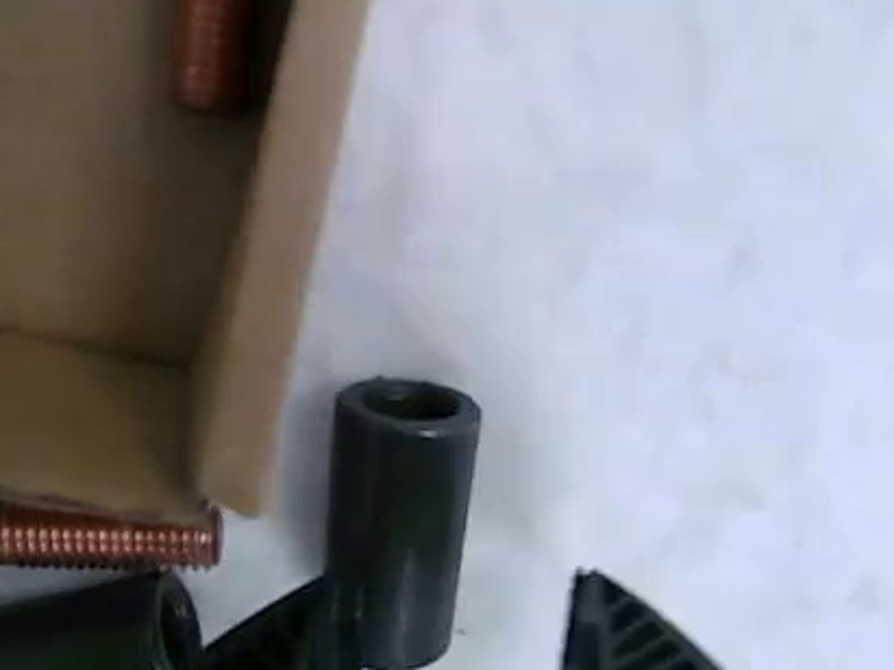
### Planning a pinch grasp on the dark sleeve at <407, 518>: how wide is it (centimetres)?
1.7 cm.

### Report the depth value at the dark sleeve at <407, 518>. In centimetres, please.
12.1 cm.

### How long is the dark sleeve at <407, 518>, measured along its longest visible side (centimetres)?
3.8 cm.

